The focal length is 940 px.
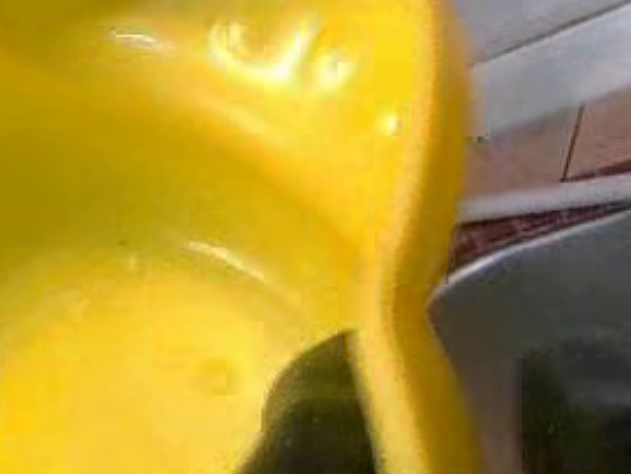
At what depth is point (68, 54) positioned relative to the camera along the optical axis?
124 millimetres

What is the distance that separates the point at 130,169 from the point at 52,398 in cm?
3.8

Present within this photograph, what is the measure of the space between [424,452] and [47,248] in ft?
0.302

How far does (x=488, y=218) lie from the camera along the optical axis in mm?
387

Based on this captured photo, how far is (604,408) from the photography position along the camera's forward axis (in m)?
0.070

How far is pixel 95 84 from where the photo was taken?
0.127 m

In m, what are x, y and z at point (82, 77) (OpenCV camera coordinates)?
(-0.031, -0.021, 0.126)

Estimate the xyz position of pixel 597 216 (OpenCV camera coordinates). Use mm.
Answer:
(110, -8, 356)

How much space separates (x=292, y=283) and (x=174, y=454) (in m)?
0.030

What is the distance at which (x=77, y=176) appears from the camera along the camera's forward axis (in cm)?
13.7

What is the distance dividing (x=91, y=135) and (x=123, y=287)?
2.4 centimetres

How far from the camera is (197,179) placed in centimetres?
13.2

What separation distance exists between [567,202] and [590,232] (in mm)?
15

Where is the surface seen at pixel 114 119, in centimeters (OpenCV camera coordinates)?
(-2.7, -1.6, 13.0)

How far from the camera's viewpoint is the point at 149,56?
0.407 feet

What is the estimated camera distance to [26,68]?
0.123 metres

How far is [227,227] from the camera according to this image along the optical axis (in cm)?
13.5
